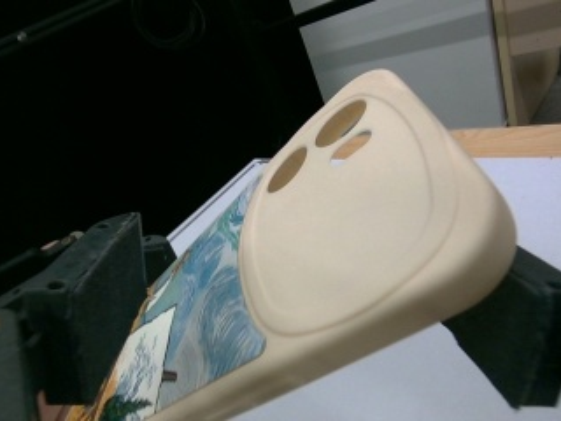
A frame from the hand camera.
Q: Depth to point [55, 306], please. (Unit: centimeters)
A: Its depth is about 8.0 cm.
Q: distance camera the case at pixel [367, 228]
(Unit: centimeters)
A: Close to 6.5 cm.
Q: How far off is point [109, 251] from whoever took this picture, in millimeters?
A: The camera is 102 mm from point [109, 251].
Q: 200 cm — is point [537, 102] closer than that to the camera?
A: yep
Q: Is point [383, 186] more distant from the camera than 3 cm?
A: yep
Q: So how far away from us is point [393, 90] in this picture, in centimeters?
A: Its depth is about 8.1 cm.
